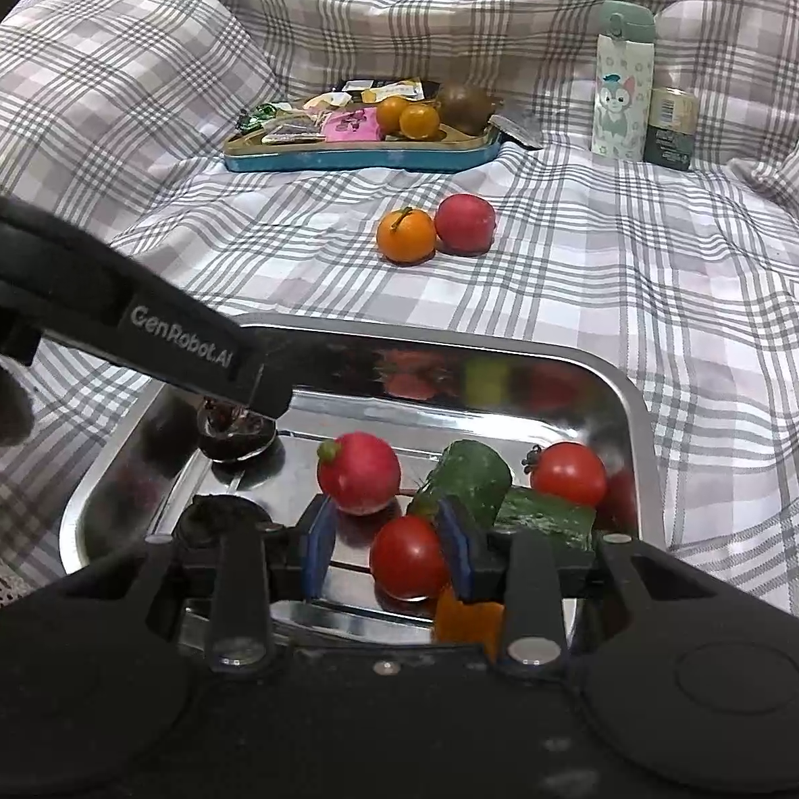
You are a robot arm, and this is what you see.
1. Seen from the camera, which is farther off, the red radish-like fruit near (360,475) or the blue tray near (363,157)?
the blue tray
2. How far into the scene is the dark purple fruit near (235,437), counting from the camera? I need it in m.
around 0.240 metres
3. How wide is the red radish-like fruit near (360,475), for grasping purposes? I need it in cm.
around 3.6 centimetres
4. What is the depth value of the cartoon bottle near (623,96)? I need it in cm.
around 43.2 centimetres
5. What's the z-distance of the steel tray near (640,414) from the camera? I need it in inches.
around 8.6 inches
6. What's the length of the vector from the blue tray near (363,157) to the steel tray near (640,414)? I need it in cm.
around 37.2 centimetres
